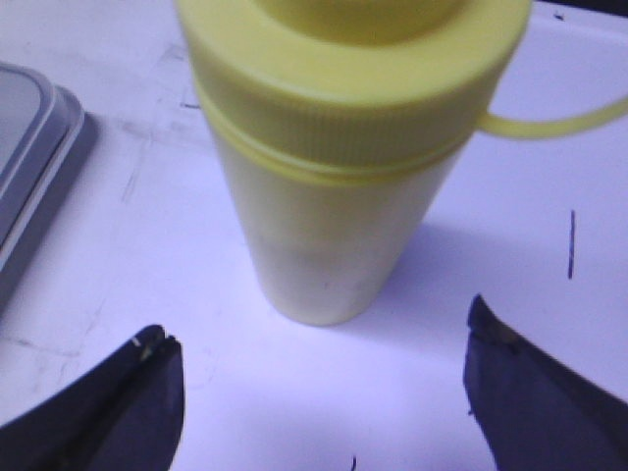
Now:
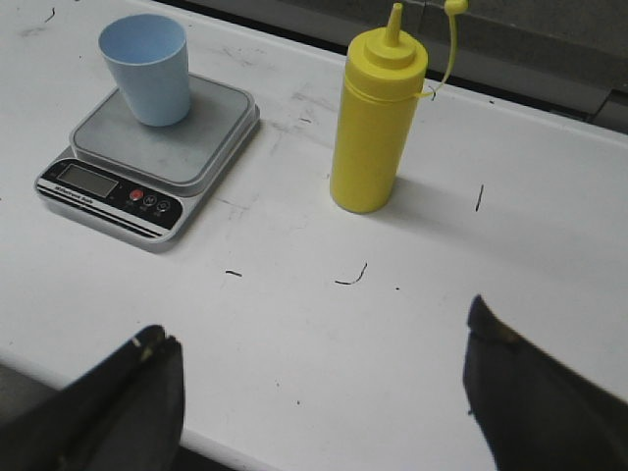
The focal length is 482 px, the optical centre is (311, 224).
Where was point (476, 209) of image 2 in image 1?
[569, 274]
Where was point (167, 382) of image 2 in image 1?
on the gripper
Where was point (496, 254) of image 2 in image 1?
[624, 386]
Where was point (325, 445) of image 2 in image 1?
out of view
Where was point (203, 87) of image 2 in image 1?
out of view
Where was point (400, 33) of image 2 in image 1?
out of view
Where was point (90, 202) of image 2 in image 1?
out of view
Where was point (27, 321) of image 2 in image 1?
out of view
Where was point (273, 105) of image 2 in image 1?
[125, 79]
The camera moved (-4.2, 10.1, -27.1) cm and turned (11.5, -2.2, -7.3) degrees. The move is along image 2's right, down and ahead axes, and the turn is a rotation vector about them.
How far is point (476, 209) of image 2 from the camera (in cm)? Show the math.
Match in image 1: (569, 274)
Lens distortion: small
With the camera's turn undone = (569, 274) rotated by (-11.5, 2.2, 7.3) degrees = (592, 414)
Shift in y = 414 - 209 = 205 px
Pixels from centre = 414 - 224 = 190 px
Depth = (focal length * move down - pixels from centre * move ahead) / shift = (482 * 10.1 - 190 * (-27.1)) / 205 = (4868.2 - (-5149)) / 205 = 10017.2 / 205 = 48.9 cm
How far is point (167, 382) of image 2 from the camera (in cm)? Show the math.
Match in image 1: it moves with the camera, so can't triangulate
Depth ~ 10.5 cm
